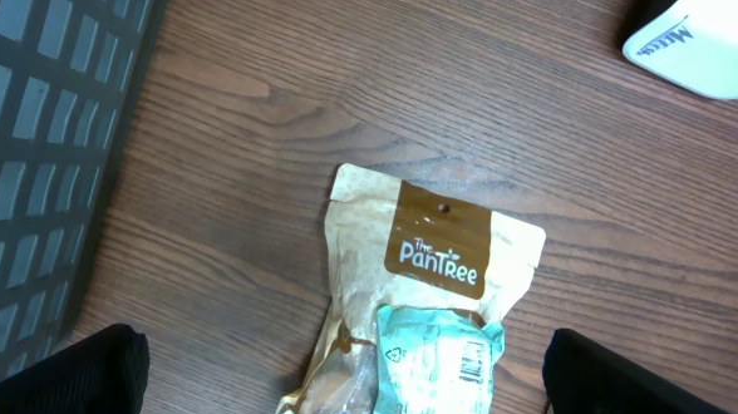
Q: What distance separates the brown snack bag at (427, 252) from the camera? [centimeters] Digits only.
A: 26
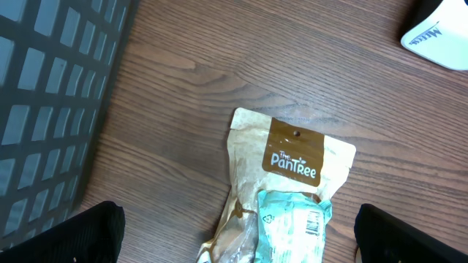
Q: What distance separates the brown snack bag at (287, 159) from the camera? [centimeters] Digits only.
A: 26
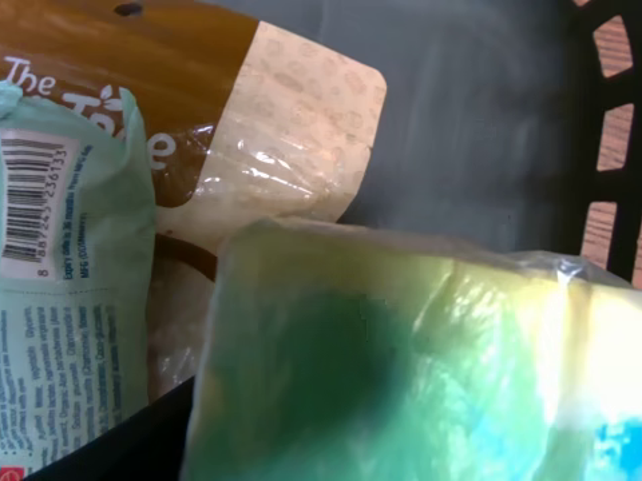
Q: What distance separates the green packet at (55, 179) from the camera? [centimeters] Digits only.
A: 9
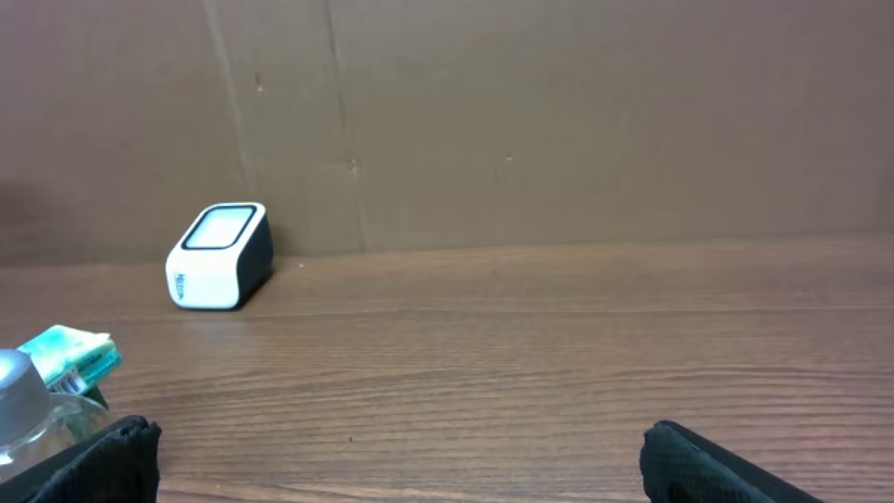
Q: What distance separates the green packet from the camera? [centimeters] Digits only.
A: 28
